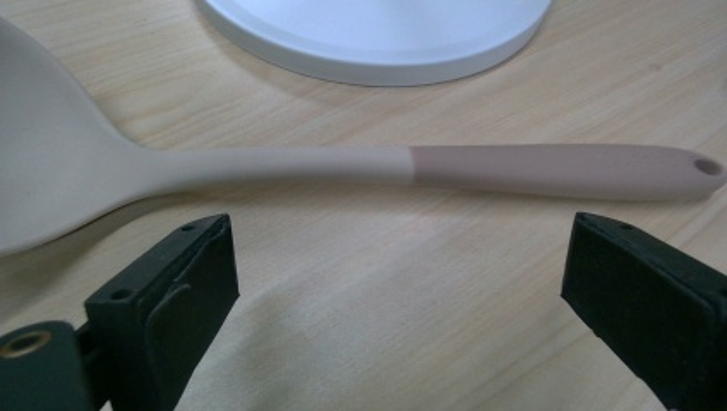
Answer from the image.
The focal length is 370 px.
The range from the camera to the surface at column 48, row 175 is 138 millimeters.
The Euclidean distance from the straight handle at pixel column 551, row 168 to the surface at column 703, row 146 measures 93 millimeters.
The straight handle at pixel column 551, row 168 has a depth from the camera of 140 millimeters.
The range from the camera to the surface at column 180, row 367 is 68 millimeters.
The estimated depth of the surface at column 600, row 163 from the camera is 142 millimeters.
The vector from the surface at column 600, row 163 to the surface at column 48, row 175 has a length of 209 millimeters.
